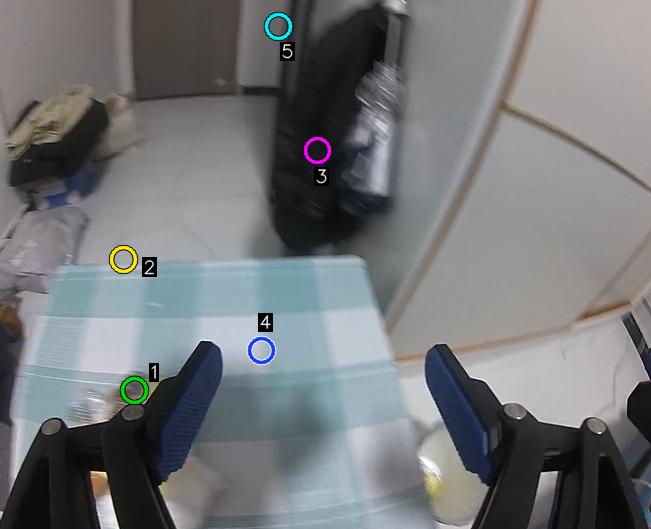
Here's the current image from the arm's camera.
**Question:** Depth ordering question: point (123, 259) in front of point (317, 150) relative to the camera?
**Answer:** no

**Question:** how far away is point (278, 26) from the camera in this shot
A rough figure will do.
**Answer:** 1.53 m

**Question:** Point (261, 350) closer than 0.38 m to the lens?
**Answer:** yes

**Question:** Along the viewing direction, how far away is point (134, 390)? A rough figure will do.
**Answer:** 0.22 m

